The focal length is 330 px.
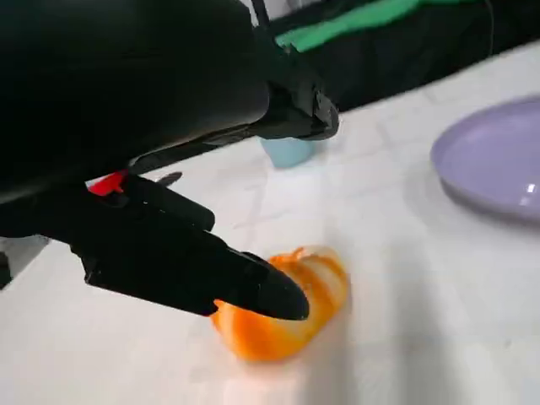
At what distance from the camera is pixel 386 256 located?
0.28 m

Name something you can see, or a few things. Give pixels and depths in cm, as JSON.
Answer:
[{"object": "cup", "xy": [287, 152], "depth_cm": 47.3}, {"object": "bread", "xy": [268, 337], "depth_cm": 21.7}]

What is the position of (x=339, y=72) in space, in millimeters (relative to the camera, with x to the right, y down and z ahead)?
(129, -260, 656)

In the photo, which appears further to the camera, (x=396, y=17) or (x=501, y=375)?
(x=396, y=17)

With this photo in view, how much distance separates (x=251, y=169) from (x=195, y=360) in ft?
1.07

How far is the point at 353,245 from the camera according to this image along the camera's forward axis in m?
0.30

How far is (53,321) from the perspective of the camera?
37.8cm

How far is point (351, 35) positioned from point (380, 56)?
7.0cm

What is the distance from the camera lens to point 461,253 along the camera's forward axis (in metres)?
0.25

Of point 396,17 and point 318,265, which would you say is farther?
point 396,17

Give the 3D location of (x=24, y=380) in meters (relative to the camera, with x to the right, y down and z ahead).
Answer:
(-0.237, 0.169, 0.312)

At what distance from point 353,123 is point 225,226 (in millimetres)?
271

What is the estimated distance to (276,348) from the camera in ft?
0.72

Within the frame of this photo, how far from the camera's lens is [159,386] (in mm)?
251

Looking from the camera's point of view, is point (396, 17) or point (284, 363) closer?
point (284, 363)

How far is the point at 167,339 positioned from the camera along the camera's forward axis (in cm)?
28.9

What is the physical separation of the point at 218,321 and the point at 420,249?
0.17 metres

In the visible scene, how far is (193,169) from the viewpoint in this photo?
63.1cm
